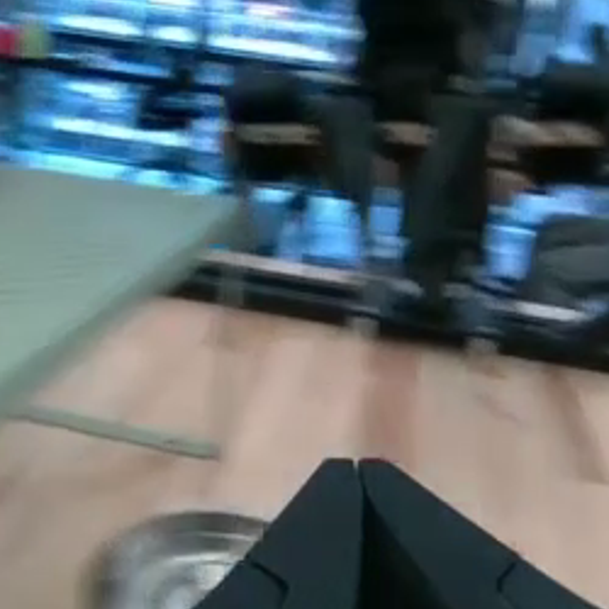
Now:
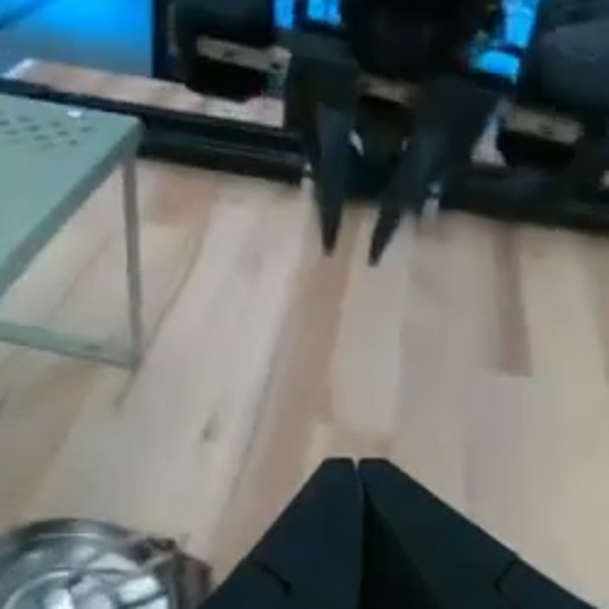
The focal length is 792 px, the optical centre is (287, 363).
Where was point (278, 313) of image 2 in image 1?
[349, 423]
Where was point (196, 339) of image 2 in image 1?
[271, 441]
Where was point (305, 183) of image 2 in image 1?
[357, 323]
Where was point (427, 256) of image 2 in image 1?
[485, 386]
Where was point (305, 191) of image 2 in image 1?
[358, 329]
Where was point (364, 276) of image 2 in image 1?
[429, 399]
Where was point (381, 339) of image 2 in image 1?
[454, 449]
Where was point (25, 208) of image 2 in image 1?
[163, 241]
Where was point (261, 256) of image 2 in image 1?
[325, 379]
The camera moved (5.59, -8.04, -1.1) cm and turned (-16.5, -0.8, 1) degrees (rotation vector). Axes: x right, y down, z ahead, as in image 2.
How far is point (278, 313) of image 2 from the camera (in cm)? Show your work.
Same point in image 1: (349, 423)
Lens distortion: small
Corrected for the turn = (349, 423) rotated by (16.5, 0.8, -1) degrees = (361, 191)
Parallax in y = 191 - 313 = -122 px
Pixels from centre = 191 - 363 = -172 px
Depth = (focal length * move down - pixels from centre * move ahead) / parallax = (792 * (-8.04) - (-172) * (-1.1)) / (-122) = (-6367.68 - 189.2) / (-122) = -6556.88 / (-122) = 53.7 cm
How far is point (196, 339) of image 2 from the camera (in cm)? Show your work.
Same point in image 1: (271, 441)
Lens distortion: small
Corrected for the turn = (271, 441) rotated by (16.5, 0.8, -1) degrees = (281, 211)
Parallax in y = 211 - 339 = -128 px
Pixels from centre = 211 - 363 = -152 px
Depth = (focal length * move down - pixels from centre * move ahead) / parallax = (792 * (-8.04) - (-152) * (-1.1)) / (-128) = (-6367.68 - 167.2) / (-128) = -6534.88 / (-128) = 51.1 cm
